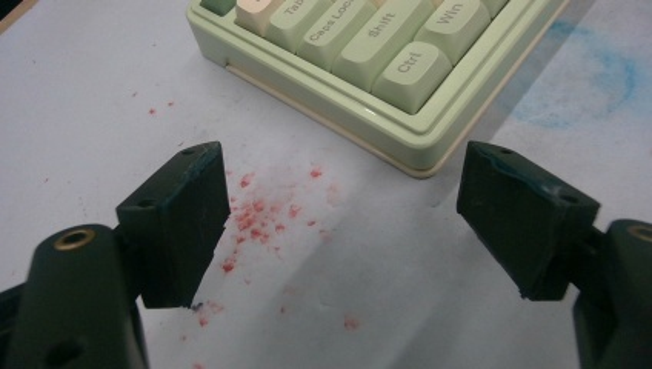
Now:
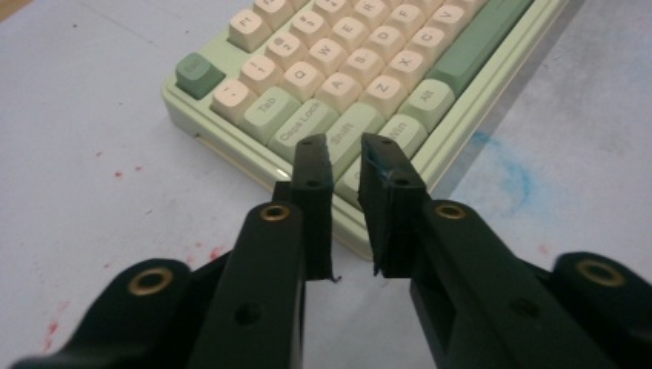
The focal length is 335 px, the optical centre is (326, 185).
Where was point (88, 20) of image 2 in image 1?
out of view
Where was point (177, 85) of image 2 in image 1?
[201, 4]
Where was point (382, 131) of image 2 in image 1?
[431, 17]
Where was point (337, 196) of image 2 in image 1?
[377, 97]
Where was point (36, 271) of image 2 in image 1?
[80, 205]
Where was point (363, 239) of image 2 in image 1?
[411, 143]
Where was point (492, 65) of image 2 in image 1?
out of view
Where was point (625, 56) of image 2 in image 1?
out of view
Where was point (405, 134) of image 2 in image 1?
[460, 16]
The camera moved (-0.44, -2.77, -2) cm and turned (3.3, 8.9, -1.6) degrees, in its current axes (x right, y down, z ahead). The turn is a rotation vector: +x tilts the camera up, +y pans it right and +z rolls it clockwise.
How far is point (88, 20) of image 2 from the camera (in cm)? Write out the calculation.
Match in image 1: out of view, so can't triangulate
Depth by eye ≈ 26.9 cm
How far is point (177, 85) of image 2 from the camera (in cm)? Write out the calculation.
Match in image 1: (201, 4)
Lens distortion: small
Corrected for the turn = (201, 4) rotated by (-3.3, -8.9, 1.6) degrees = (148, 12)
Shift in y = 12 − 85 = -73 px
Pixels from centre = 12 − 185 = -173 px
Depth = (focal length × move down − pixels from centre × move ahead) ÷ shift = (335 × (-2.77) − (-173) × (-2)) ÷ (-73) = (-927.95 − 346) ÷ (-73) = -1273.95 ÷ (-73) = 17.5 cm
